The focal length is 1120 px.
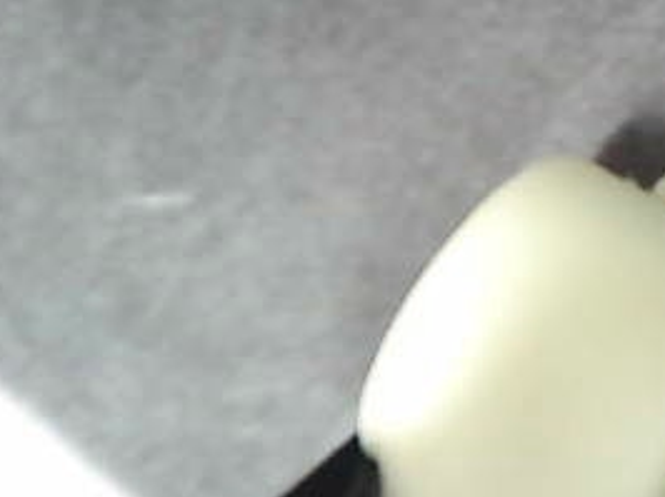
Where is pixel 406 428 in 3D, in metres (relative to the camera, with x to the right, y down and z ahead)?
(0.007, 0.018, 0.111)

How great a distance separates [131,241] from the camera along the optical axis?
17.2cm

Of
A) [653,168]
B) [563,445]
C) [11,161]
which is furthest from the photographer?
[11,161]

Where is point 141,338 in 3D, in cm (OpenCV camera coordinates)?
(-2.8, 1.3, 17.5)

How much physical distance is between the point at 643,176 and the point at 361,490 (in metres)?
0.06

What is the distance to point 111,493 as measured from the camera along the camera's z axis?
0.18 m

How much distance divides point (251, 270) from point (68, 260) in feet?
0.10

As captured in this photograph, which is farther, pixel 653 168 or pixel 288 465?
pixel 288 465

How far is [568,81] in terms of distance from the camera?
13.8cm

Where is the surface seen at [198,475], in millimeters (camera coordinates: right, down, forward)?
(-19, 34, 175)

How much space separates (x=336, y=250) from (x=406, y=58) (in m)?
0.03

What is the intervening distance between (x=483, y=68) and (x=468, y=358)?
0.156 ft

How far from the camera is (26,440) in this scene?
0.19 meters

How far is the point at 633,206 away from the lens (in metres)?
0.12

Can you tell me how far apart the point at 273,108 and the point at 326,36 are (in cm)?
1.3

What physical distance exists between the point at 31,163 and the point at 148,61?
26mm

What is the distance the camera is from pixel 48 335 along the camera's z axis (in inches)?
7.16

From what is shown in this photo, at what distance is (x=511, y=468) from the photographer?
0.354 feet

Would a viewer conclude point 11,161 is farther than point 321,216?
Yes

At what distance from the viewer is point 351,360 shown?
160 mm

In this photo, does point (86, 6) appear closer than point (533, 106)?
No

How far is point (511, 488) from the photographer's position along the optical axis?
4.24 inches

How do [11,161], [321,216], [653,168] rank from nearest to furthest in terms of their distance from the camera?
[653,168] → [321,216] → [11,161]
